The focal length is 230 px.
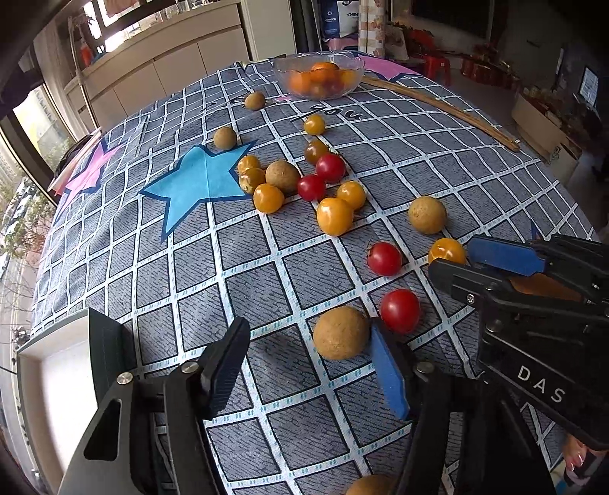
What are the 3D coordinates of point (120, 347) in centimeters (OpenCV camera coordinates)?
(-13.8, 6.5, 12.4)

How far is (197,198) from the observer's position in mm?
186

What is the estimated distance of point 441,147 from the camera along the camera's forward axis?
0.197 metres

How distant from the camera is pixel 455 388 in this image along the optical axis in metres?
0.062

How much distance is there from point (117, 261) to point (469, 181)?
33.6 centimetres

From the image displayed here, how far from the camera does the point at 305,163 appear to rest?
0.193 metres

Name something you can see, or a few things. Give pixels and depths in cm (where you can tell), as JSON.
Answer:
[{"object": "white tray", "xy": [50, 381]}, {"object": "checked tablecloth", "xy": [244, 244], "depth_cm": 15.6}, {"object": "red tomato", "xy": [400, 310], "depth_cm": 11.0}, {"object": "brown round fruit", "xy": [341, 333], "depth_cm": 10.4}]

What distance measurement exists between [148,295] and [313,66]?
309 mm

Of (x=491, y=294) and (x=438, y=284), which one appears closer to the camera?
(x=491, y=294)

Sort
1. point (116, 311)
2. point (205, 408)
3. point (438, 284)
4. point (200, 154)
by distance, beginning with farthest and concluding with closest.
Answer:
point (200, 154)
point (116, 311)
point (438, 284)
point (205, 408)

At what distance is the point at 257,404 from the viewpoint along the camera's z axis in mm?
108

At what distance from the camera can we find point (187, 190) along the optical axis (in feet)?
0.637

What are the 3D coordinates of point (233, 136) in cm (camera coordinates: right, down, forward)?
(-7.5, -12.6, 20.8)

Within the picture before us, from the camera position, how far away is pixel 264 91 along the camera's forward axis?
0.949 ft

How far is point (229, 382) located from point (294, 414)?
4.6 cm

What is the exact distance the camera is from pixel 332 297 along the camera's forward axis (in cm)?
13.5

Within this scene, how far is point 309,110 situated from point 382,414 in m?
0.302

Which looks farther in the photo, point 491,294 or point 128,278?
point 128,278
